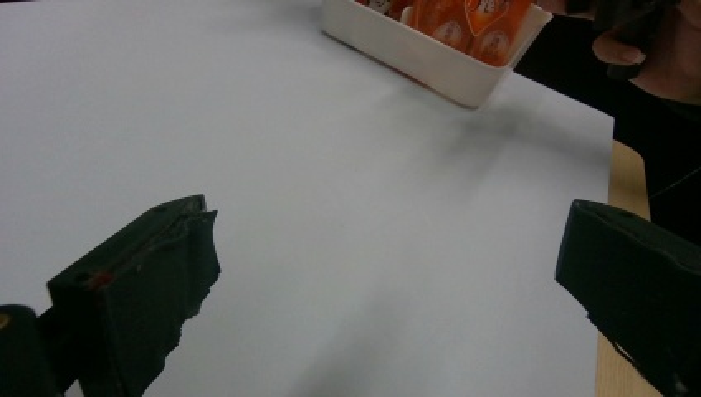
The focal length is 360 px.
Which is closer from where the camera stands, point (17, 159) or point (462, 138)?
point (17, 159)

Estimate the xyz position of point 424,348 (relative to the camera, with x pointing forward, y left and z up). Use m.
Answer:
(0.170, -0.036, -0.072)

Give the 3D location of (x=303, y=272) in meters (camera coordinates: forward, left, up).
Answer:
(0.184, 0.023, -0.038)

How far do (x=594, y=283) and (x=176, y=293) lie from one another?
86 millimetres

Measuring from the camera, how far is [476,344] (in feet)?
0.588

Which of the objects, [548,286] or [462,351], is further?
[548,286]

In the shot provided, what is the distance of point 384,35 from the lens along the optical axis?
1.233 ft

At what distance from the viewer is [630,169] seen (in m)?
0.397

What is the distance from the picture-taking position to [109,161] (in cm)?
20.3

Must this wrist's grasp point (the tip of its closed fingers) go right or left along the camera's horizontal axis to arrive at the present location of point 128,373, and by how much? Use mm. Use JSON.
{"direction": "left", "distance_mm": 48}

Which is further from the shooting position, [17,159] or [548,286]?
[548,286]

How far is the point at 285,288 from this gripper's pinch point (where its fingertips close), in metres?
0.084

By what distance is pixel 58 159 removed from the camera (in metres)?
0.194

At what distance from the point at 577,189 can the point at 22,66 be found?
1.447 feet

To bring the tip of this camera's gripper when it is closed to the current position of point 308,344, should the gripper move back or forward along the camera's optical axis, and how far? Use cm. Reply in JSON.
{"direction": "forward", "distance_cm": 4.5}

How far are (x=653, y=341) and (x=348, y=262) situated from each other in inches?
5.66

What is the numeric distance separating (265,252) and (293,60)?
9.33 inches

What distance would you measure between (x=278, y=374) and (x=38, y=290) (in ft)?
0.339

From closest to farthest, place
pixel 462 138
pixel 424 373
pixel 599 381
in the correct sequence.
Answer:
pixel 424 373, pixel 599 381, pixel 462 138

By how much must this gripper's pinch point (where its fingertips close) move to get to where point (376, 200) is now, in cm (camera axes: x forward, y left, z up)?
(12.5, -0.7, 0.5)

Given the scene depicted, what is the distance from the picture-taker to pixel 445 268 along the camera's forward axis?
0.210 m

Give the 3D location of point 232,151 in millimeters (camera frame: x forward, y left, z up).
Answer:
(235, 77, 31)

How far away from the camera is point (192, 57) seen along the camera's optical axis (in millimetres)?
311

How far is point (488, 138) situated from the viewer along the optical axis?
0.344 metres

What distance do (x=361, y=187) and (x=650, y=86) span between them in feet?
0.860

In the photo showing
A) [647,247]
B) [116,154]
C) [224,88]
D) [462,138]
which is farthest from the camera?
[462,138]

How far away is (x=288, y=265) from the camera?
184 mm
